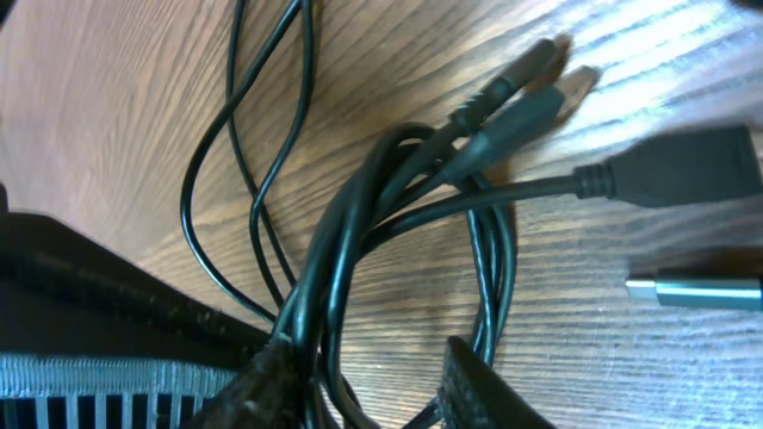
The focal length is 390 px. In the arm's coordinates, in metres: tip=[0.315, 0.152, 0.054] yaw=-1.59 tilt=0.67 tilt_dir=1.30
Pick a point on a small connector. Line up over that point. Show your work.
Small connector: pixel (693, 167)
Where the gripper would land: (377, 354)
Offset right in the picture ≈ 0.054 m
Offset up in the picture ≈ 0.045 m
Picture right, in the arm's axes = (cos(yaw), sin(yaw)) = (cos(-1.59), sin(-1.59)) = (-0.019, -1.000)
Picture up, in the arm's axes = (-sin(yaw), cos(yaw)) = (1.000, -0.019)
Move = offset right * picture right + offset up * picture up = 0.054 * (-0.019, -1.000) + 0.045 * (1.000, -0.019) = (0.044, -0.055) m
New position = tip + move = (0.315, 0.152) + (0.044, -0.055) = (0.359, 0.097) m
Length of the move = sqrt(0.044^2 + (-0.055)^2) = 0.070 m
Lined up before moving (within 0.02 m)? 0.070 >= 0.02, so no
